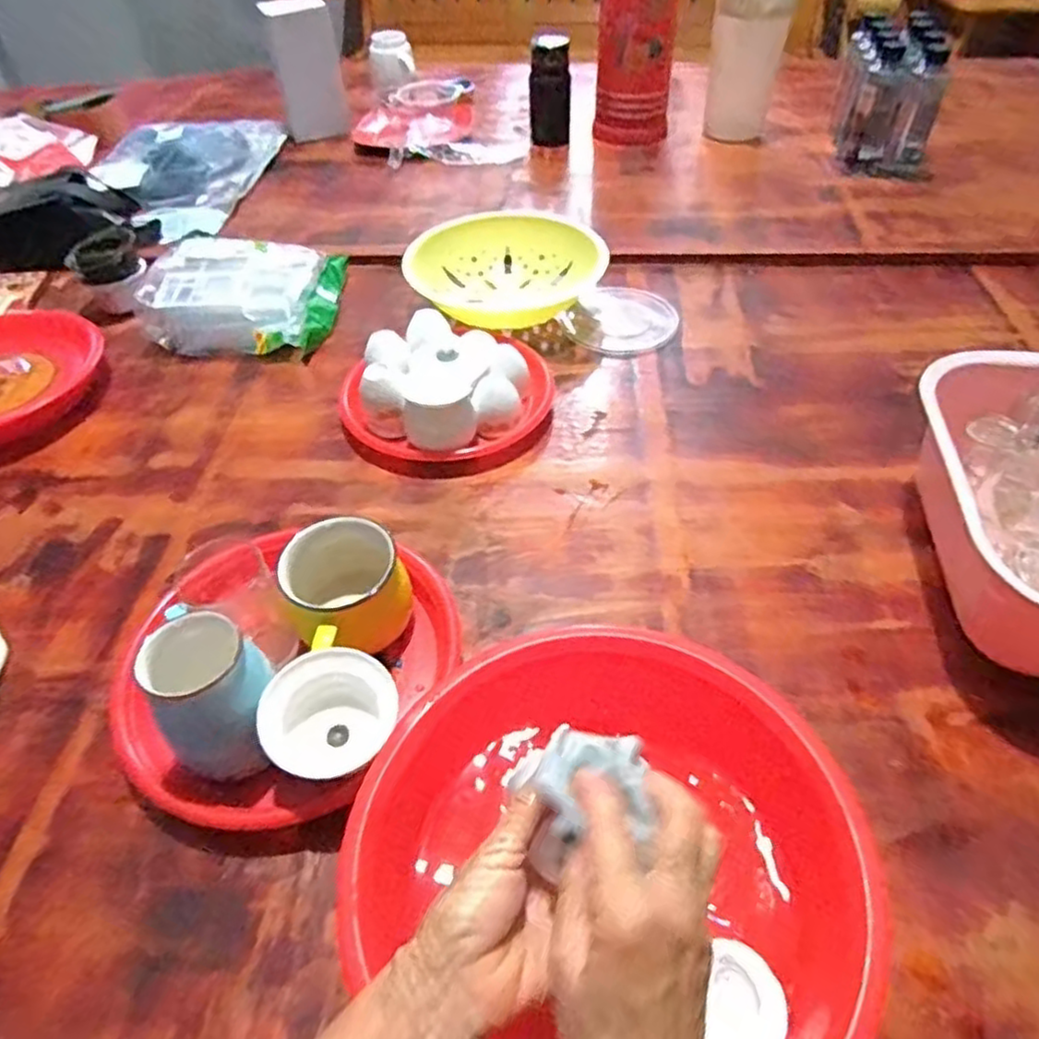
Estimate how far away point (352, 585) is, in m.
0.530
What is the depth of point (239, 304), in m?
0.865
